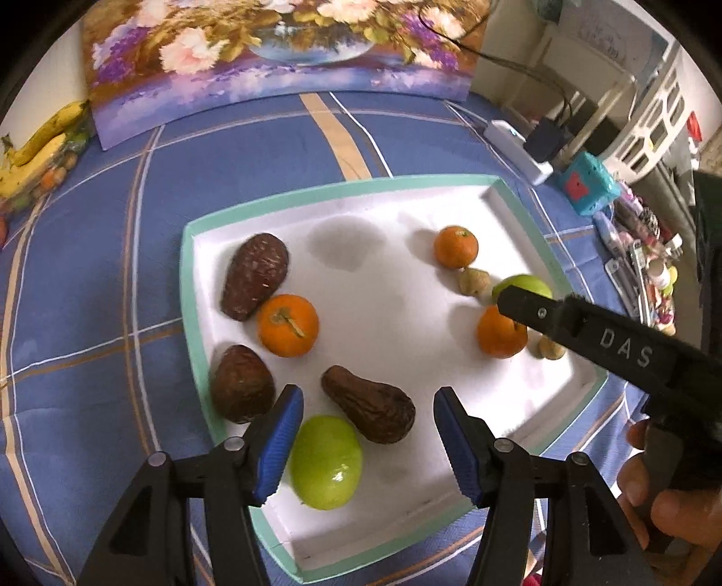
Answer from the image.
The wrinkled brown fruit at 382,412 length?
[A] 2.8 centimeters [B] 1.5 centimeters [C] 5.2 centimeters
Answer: C
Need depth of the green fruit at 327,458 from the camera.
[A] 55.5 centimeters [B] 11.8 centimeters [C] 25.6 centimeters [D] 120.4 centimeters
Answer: B
